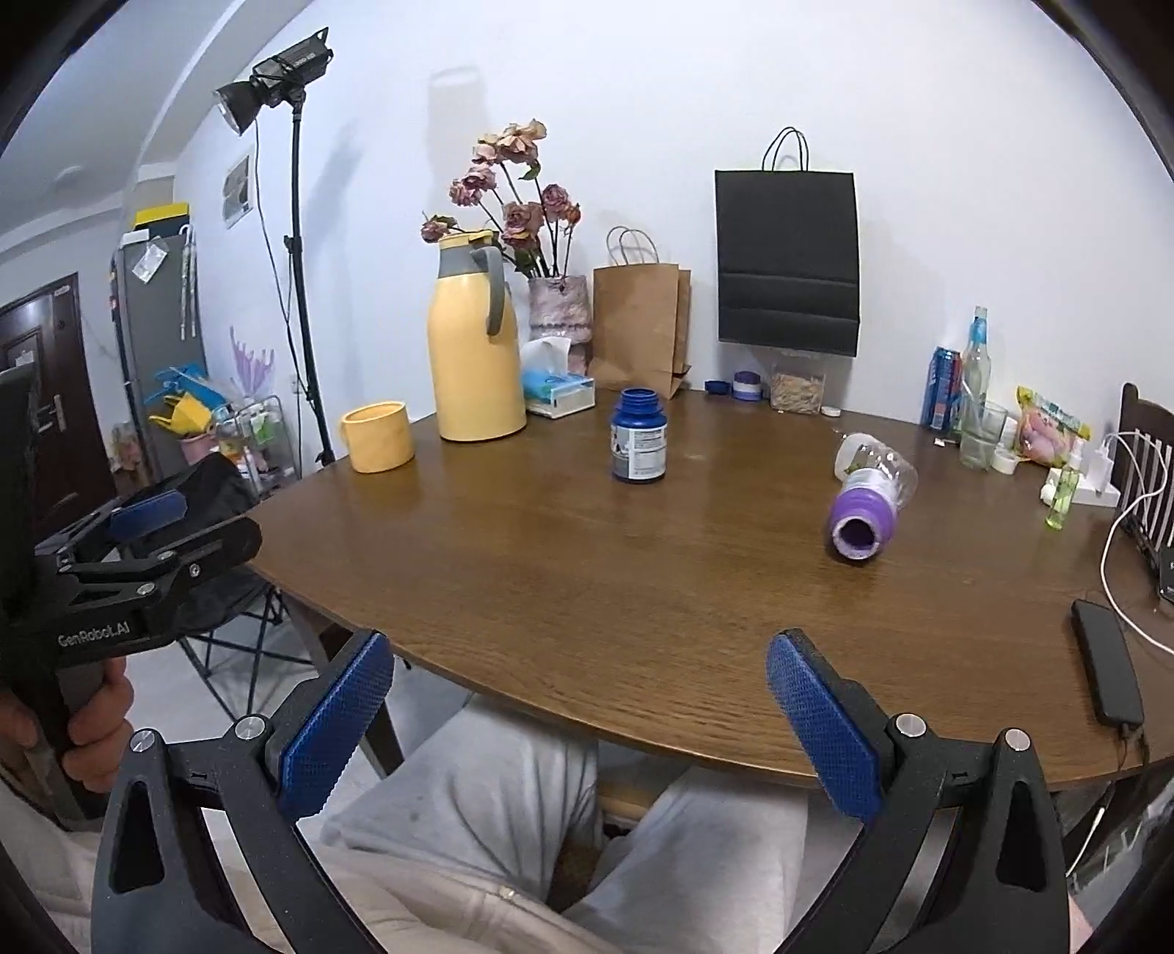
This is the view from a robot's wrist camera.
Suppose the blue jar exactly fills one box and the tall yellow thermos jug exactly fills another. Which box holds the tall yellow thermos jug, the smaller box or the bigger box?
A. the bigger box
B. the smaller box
A.
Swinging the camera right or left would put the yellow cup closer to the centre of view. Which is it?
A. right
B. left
B.
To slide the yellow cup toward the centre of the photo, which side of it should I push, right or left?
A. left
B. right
A.
